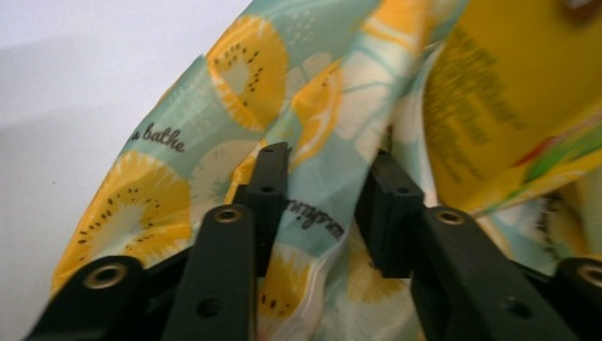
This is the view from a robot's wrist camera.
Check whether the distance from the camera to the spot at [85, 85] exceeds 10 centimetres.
yes
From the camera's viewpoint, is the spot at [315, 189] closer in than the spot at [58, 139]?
yes
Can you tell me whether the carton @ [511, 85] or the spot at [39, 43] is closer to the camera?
the carton @ [511, 85]
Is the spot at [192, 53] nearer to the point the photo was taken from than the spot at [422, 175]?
no
